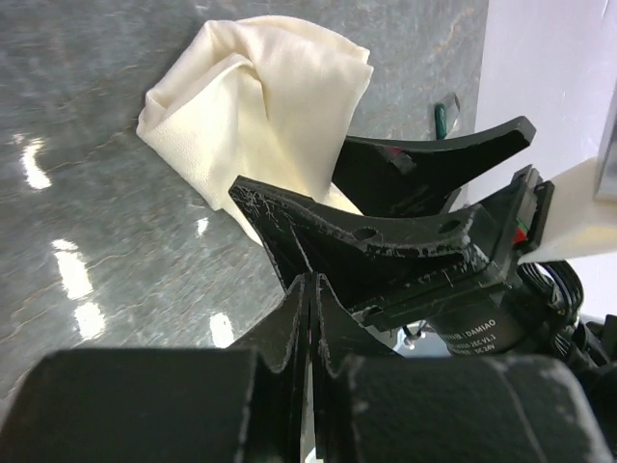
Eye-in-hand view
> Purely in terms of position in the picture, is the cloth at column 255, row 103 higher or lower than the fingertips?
Higher
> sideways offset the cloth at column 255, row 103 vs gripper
3.0 centimetres left
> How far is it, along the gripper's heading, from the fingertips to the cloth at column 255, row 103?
Roughly 10.6 centimetres
